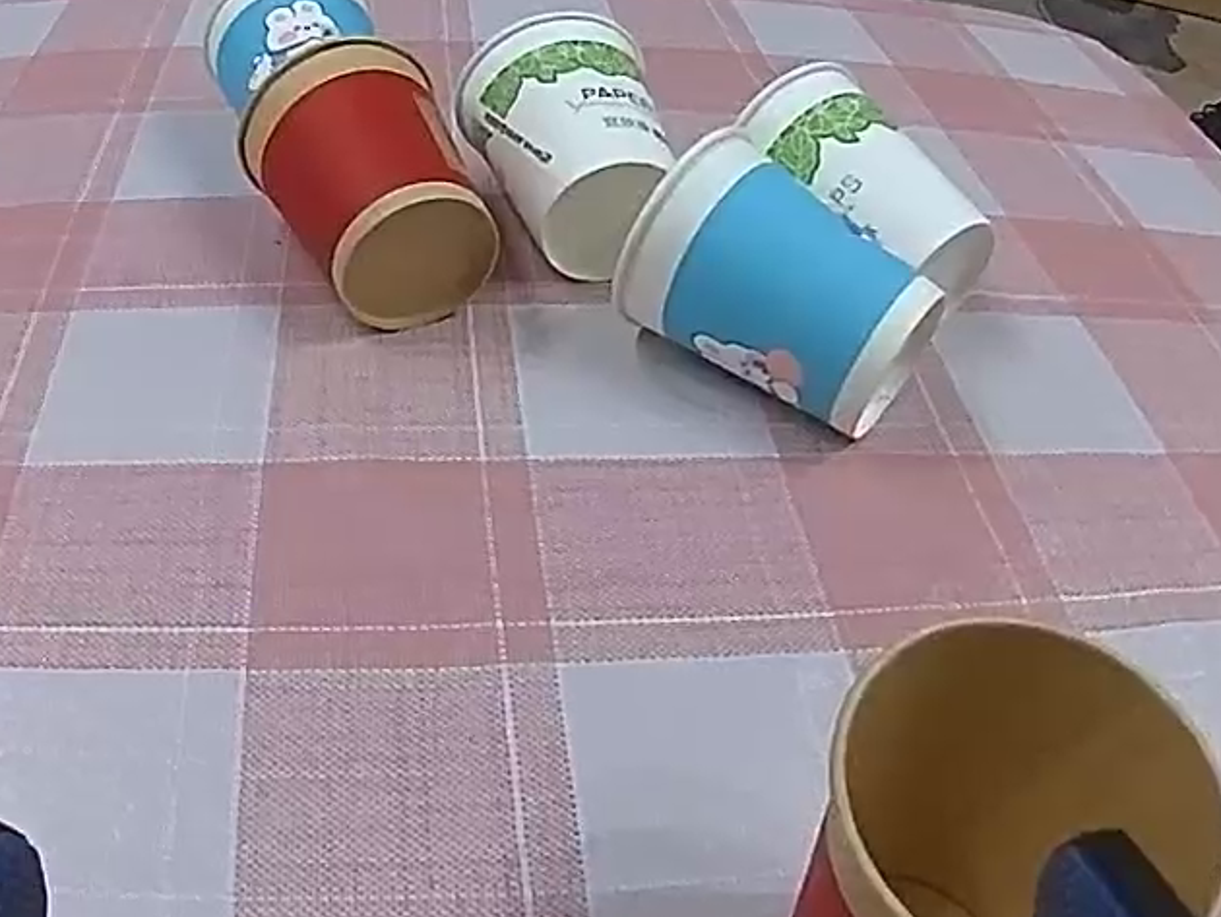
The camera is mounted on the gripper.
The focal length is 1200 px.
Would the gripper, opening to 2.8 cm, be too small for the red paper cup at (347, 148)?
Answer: yes
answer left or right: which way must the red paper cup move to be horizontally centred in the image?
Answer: right
